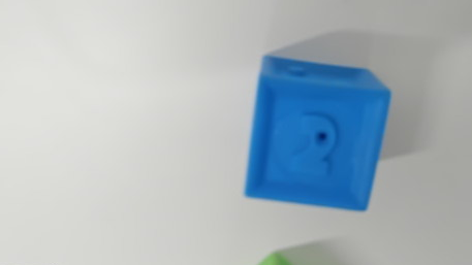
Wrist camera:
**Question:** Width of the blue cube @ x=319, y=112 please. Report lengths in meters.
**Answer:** 0.054 meters.

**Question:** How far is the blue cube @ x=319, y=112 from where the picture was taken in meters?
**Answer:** 0.214 meters.

